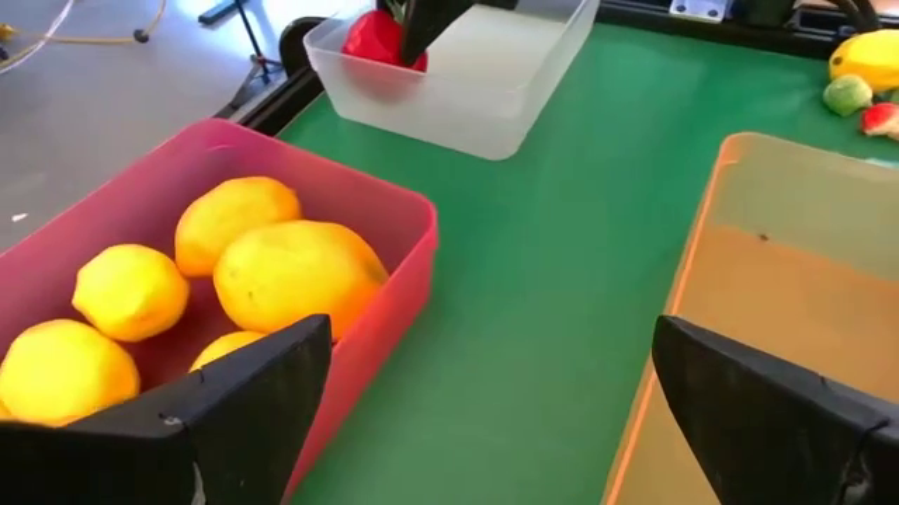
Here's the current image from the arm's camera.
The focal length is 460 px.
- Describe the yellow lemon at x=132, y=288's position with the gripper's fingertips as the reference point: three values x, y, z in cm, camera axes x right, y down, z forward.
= -17.8, -0.2, 12.6
